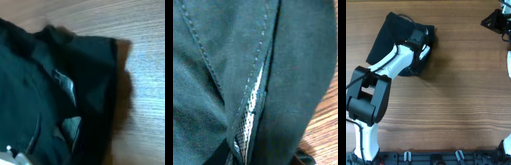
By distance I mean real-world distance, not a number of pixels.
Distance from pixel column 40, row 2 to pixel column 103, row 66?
Around 20.7 centimetres, point to point.
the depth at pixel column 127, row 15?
Around 34.9 centimetres.
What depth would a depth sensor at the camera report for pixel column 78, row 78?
The depth is 35.4 centimetres.
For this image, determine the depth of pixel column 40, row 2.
Somewhere near 50.2 centimetres.
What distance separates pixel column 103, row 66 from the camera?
Around 35.6 centimetres.
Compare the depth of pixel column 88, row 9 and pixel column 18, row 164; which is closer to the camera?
pixel column 18, row 164
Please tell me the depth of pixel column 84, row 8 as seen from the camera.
I'd estimate 41.4 centimetres.
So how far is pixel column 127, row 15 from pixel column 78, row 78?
It's about 9.9 centimetres.
